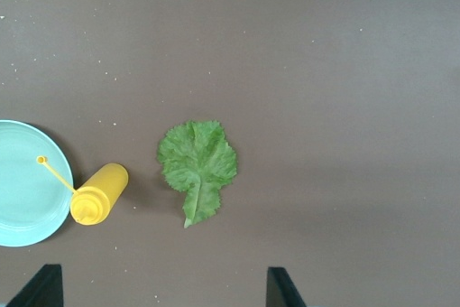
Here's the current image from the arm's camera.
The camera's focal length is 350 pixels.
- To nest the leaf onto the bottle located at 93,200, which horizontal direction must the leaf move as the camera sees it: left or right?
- Left.
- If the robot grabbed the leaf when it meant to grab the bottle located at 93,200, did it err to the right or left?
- Right.
